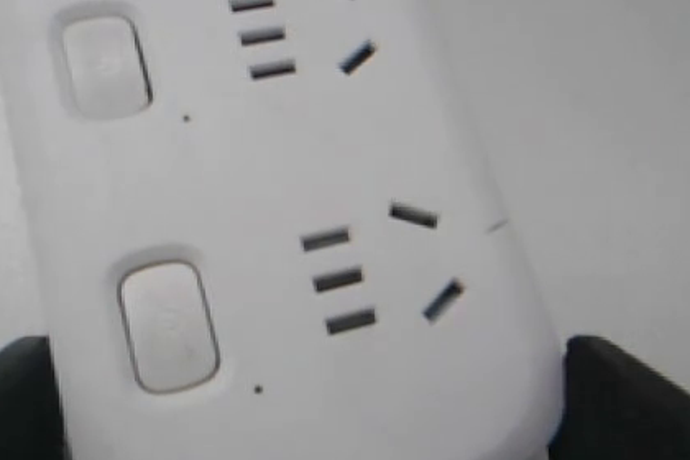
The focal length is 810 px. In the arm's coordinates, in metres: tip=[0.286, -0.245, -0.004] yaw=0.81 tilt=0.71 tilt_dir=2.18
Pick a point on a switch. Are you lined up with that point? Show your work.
Switch: pixel (166, 326)
Spot straight below the gripper: (317, 428)
Offset right in the image ≈ -0.022 m
Offset up in the image ≈ 0.010 m
Image right, in the arm's axes = (cos(yaw), sin(yaw)) = (cos(0.81), sin(0.81)) = (0.689, 0.724)
Image up, in the arm's axes = (-sin(yaw), cos(yaw)) = (-0.724, 0.689)
Move = offset right · image right + offset up · image up = -0.022 · (0.689, 0.724) + 0.010 · (-0.724, 0.689) = (-0.022, -0.009) m
Goal = tip + move = (0.286, -0.245) + (-0.022, -0.009) = (0.264, -0.254) m
Distance to move = √((-0.022)² + (-0.009)²) = 0.024 m
Lined up (within 0.02 m)? 0.024 ≥ 0.02, so no
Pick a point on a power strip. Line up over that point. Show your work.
Power strip: pixel (275, 166)
Spot straight below the gripper: (317, 428)
Offset right in the image ≈ -0.010 m
Offset up in the image ≈ 0.032 m
Image right, in the arm's axes = (cos(yaw), sin(yaw)) = (cos(0.81), sin(0.81)) = (0.689, 0.724)
Image up, in the arm's axes = (-sin(yaw), cos(yaw)) = (-0.724, 0.689)
Move = offset right · image right + offset up · image up = -0.010 · (0.689, 0.724) + 0.032 · (-0.724, 0.689) = (-0.030, 0.015) m
Goal = tip + move = (0.286, -0.245) + (-0.030, 0.015) = (0.256, -0.230) m
Distance to move = √((-0.030)² + 0.015²) = 0.034 m
Lined up before moving (within 0.02 m)? 0.034 ≥ 0.02, so no
